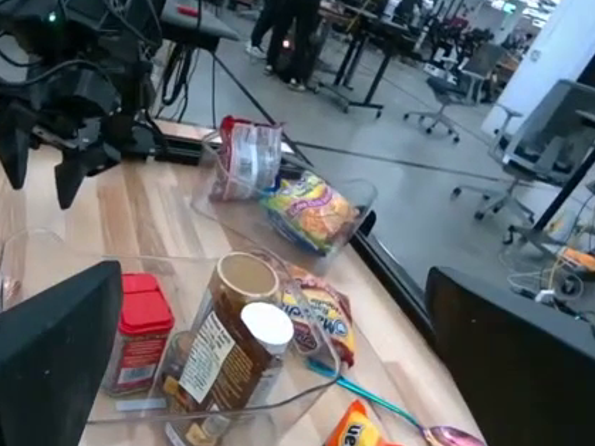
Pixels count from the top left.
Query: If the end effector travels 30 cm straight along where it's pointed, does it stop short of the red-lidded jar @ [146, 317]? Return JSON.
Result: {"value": false}
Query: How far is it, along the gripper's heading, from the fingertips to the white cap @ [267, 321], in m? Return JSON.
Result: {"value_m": 0.220}
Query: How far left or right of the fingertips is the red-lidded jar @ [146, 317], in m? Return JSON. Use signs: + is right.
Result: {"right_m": -0.081}
